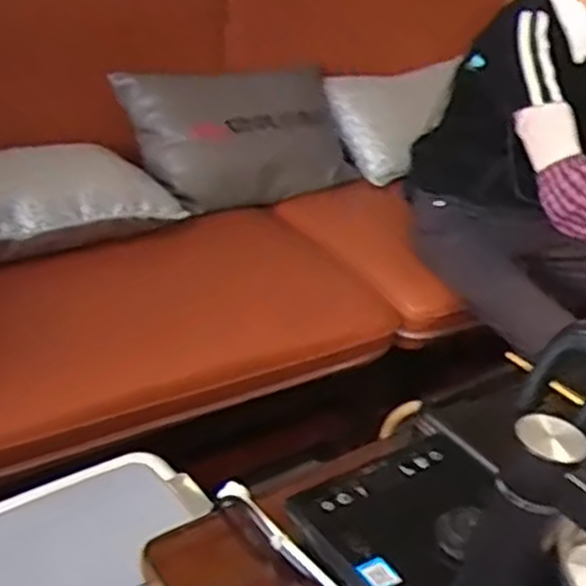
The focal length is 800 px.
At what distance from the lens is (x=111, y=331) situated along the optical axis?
1.081 metres

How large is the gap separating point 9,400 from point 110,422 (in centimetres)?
14.1

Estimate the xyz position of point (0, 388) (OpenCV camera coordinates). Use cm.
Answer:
(-36.2, 11.8, 96.7)

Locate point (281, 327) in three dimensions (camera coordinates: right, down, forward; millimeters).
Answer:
(-19, 57, 1295)

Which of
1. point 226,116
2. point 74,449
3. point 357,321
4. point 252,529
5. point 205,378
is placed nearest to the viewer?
point 252,529

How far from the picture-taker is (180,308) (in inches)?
48.36

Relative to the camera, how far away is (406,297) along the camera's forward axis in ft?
4.622

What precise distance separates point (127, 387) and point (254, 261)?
41.8cm

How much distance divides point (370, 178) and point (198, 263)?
1.695ft

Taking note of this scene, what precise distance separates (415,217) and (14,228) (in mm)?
702

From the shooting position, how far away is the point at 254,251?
4.684 ft

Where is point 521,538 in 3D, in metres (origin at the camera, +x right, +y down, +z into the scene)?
(0.158, 0.169, 0.545)

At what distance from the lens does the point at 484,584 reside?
1.875 feet

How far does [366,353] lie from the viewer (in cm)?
134.9

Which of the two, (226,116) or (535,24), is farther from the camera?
(226,116)

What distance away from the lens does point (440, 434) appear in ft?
2.704

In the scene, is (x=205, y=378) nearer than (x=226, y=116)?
Yes

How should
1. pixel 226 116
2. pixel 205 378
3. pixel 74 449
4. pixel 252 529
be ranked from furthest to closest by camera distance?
pixel 226 116
pixel 205 378
pixel 74 449
pixel 252 529

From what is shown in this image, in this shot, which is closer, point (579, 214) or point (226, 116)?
point (579, 214)

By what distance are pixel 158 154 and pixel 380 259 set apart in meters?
0.448

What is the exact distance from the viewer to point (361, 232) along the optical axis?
155.4 centimetres

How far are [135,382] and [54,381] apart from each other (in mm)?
113

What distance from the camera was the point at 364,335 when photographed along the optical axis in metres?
1.349
